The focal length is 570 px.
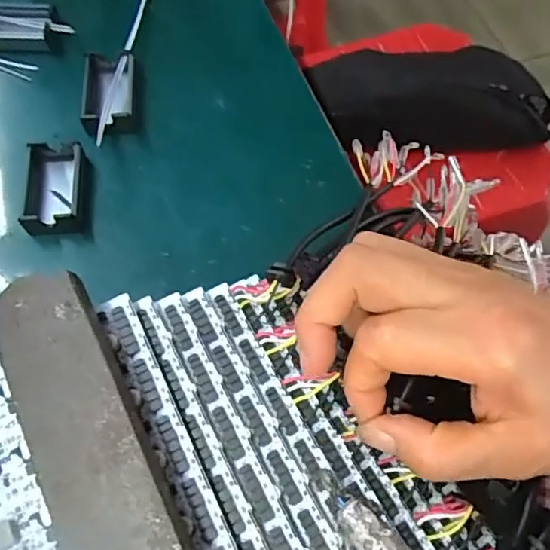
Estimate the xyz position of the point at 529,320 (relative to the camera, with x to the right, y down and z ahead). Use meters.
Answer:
(0.084, 0.015, 0.189)

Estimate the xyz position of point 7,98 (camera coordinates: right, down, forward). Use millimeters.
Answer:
(-166, -110, 355)

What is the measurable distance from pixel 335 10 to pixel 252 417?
4.530ft

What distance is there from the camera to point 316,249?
0.278 m

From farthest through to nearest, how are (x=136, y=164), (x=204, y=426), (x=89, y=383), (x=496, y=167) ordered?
1. (x=496, y=167)
2. (x=136, y=164)
3. (x=204, y=426)
4. (x=89, y=383)

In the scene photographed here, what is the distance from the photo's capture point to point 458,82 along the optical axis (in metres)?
0.569

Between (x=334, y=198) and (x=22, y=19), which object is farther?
(x=22, y=19)

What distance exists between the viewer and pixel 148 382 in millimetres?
214

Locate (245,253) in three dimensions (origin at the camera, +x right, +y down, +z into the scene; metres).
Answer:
(-0.016, -0.012, 0.308)

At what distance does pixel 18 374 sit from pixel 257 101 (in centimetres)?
22.4

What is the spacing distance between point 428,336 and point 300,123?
0.627 feet

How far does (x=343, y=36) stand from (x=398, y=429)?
1.367m

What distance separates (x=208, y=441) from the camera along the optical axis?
0.698 ft

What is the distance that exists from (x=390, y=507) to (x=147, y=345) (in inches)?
4.65

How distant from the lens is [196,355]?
233mm

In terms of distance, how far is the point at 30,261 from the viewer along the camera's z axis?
0.988ft

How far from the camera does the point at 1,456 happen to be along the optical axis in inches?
8.09

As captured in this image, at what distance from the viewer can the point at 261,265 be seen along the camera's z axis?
1.004ft

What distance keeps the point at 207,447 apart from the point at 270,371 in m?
0.047

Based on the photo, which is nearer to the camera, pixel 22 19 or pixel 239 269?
pixel 239 269

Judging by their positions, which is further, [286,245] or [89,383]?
[286,245]

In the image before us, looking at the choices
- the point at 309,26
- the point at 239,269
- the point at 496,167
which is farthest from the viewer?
the point at 309,26

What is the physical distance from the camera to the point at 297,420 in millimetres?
235
